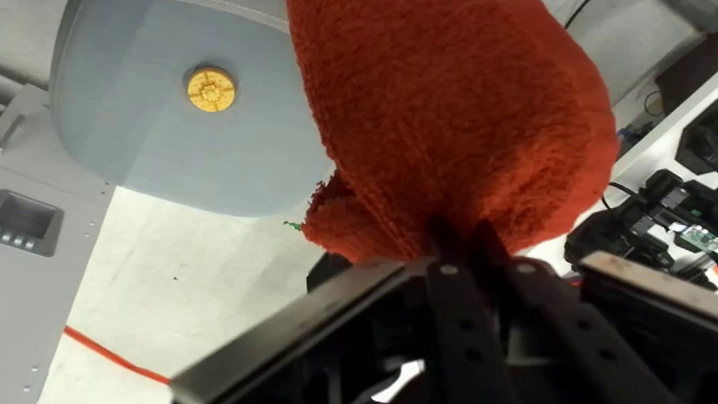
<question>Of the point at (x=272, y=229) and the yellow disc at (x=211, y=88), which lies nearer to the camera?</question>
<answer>Looks like the yellow disc at (x=211, y=88).</answer>
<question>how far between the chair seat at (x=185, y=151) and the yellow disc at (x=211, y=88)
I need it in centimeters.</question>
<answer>It's about 14.0 cm.</answer>
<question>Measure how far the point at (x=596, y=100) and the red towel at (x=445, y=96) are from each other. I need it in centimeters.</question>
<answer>5.2 cm</answer>
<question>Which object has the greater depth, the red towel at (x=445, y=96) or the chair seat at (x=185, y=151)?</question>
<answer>The chair seat, it's more distant.</answer>
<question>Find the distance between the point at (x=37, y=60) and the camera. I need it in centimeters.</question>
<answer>Estimated at 114.4 cm.</answer>
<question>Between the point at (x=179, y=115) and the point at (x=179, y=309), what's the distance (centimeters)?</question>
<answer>About 116.7 cm, straight-line.</answer>
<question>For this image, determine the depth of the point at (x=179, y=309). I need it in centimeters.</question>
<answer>Roughly 181.5 cm.</answer>
